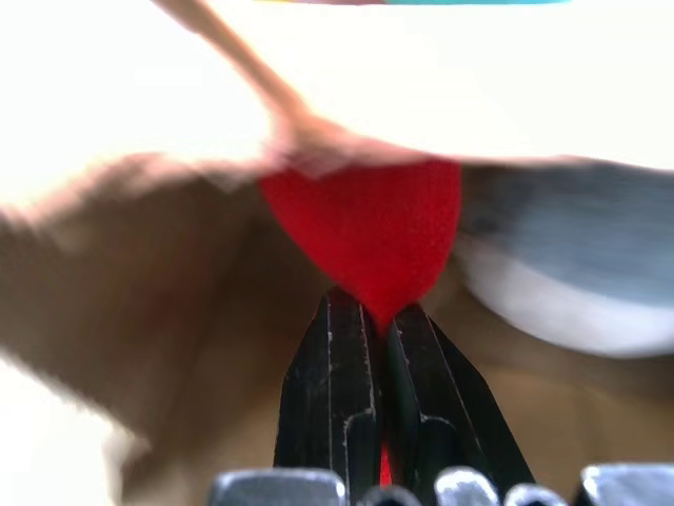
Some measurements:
Estimate depth: the point at (x=401, y=277). Measure in centimeters. Roughly is fine. Format: JSON
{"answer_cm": 8}
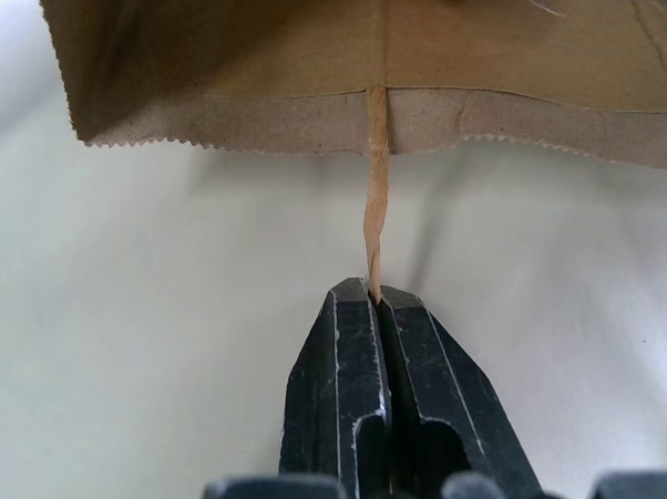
Estimate depth: the point at (x=58, y=390). Measure in centimeters. Roughly is fine. Format: JSON
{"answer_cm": 10}
